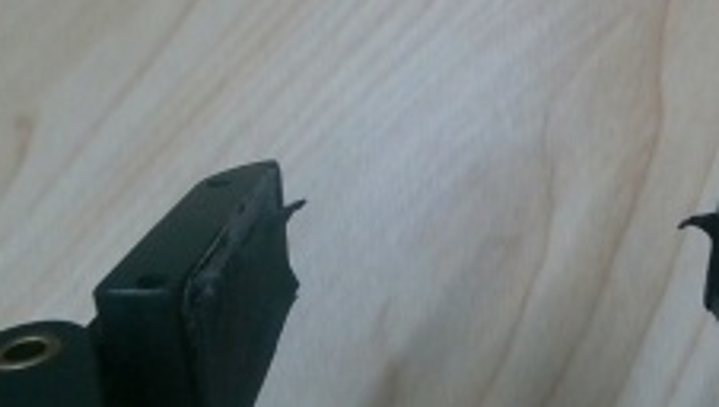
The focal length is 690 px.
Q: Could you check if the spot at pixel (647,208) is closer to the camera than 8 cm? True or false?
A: false
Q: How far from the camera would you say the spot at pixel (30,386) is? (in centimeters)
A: 6.9 cm
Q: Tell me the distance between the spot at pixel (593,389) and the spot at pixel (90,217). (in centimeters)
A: 11.1 cm
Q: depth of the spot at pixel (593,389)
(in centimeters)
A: 12.3 cm
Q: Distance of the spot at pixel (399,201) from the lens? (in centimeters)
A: 14.6 cm
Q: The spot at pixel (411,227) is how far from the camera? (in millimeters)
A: 143 mm
